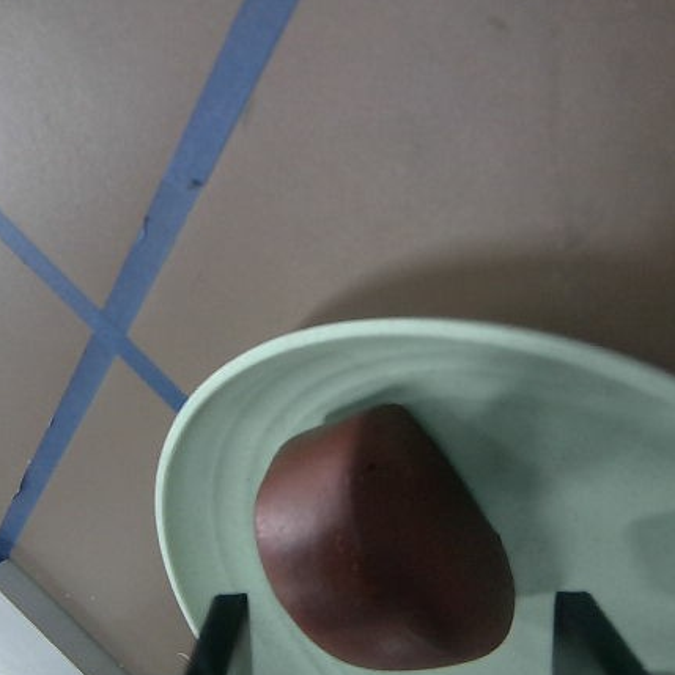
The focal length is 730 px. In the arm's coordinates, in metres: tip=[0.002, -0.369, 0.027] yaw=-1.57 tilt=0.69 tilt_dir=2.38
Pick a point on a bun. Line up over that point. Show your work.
Bun: at (386, 560)
Going straight down, the gripper lands at: (398, 628)
Error right in the picture ≈ -0.002 m
Error up in the picture ≈ 0.024 m
Picture right, in the arm's axes = (cos(yaw), sin(yaw)) = (cos(-1.57), sin(-1.57)) = (0.001, -1.000)
Picture up, in the arm's axes = (-sin(yaw), cos(yaw)) = (1.000, 0.001)
Move = error right × picture right + error up × picture up = -0.002 × (0.001, -1.000) + 0.024 × (1.000, 0.001) = (0.024, 0.002) m
New position = tip + move = (0.002, -0.369) + (0.024, 0.002) = (0.026, -0.367) m
Distance to move = √(0.024² + 0.002²) = 0.024 m
Lined up before the move (within 0.02 m)? 0.024 ≥ 0.02, so no
